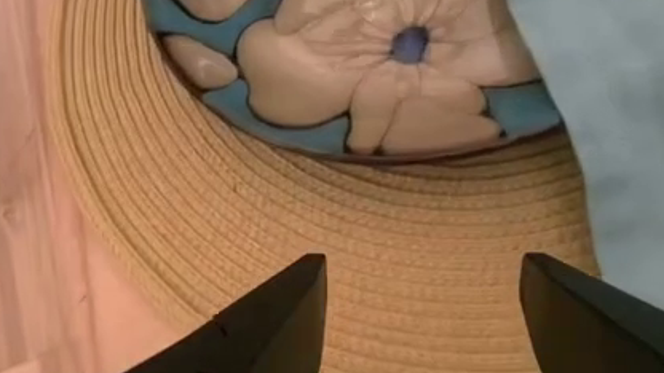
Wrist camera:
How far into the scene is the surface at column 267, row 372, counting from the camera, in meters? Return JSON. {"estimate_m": 0.066}
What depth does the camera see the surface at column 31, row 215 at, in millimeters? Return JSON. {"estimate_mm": 215}
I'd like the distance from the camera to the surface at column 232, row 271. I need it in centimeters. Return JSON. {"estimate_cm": 18.2}
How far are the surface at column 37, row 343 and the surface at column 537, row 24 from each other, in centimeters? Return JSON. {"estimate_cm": 20.9}
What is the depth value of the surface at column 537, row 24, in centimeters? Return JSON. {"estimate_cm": 16.6}
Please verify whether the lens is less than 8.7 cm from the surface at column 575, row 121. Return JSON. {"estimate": false}
